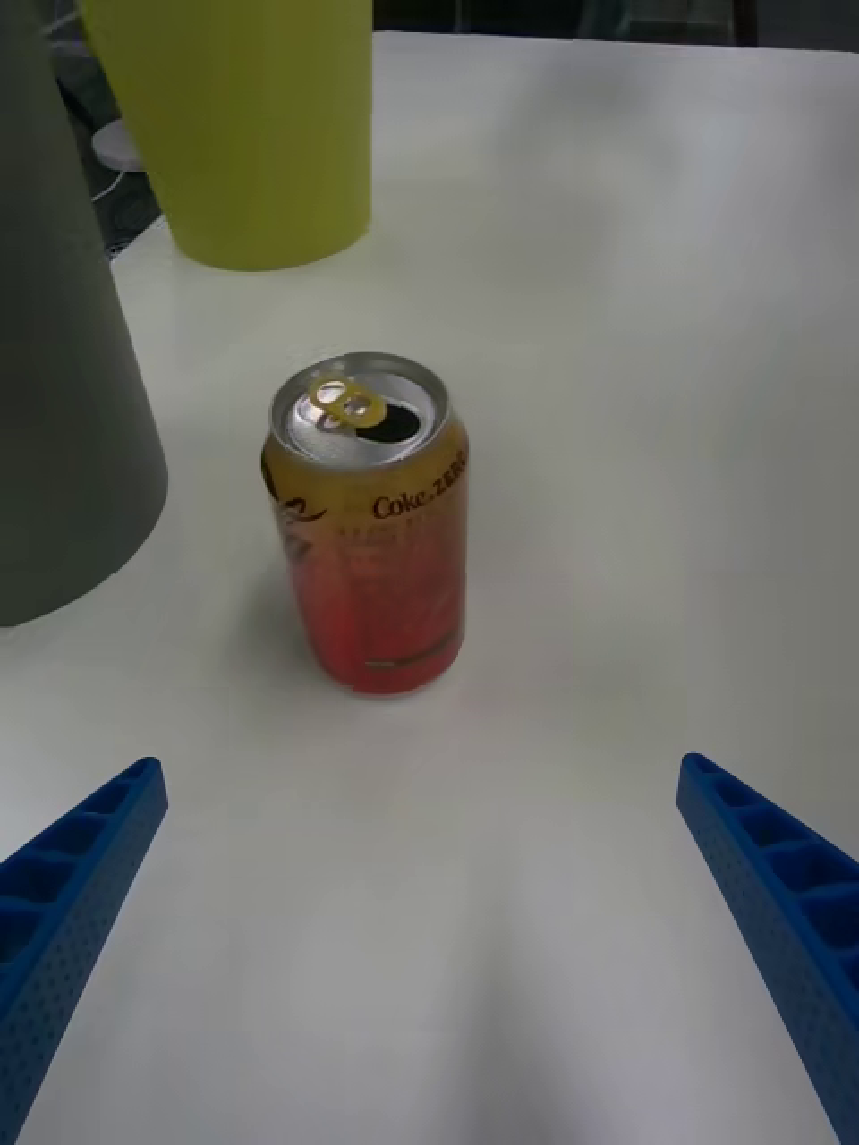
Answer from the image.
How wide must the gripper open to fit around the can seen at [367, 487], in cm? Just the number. 6.1
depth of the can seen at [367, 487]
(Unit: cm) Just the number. 20.0
